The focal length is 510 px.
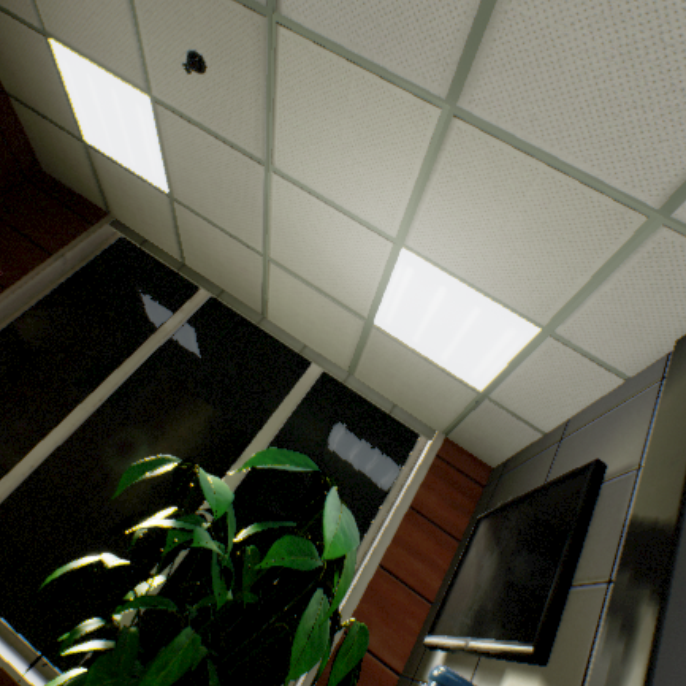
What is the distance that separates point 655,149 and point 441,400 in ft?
8.78

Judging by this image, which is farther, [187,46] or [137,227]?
[137,227]

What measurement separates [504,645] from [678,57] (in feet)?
7.65

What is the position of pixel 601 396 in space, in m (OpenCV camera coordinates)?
(1.55, 0.31, 3.07)

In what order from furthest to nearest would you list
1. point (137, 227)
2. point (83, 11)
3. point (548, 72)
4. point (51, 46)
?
point (137, 227) > point (51, 46) > point (83, 11) > point (548, 72)

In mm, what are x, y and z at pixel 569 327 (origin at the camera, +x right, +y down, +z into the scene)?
(1253, -100, 2779)

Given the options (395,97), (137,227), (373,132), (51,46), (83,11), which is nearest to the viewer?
(395,97)

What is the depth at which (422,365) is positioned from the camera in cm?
396

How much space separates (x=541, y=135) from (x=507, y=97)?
214mm

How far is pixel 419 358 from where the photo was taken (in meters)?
3.91

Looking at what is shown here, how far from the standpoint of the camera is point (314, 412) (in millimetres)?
4797

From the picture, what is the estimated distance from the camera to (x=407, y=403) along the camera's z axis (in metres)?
4.58

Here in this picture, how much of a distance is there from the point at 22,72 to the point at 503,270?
13.8ft

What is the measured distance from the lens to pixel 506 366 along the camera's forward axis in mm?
3397

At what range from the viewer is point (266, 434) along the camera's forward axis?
180 inches

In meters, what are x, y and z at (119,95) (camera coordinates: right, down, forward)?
(-1.62, -1.81, 3.52)

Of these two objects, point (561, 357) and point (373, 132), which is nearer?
point (373, 132)

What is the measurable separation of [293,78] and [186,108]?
1.05 m

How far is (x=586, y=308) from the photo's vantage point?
2.61 meters

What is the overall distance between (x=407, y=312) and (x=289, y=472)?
6.16 feet

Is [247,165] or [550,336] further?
[247,165]

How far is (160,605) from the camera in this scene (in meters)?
3.08

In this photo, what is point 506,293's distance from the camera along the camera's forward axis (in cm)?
286
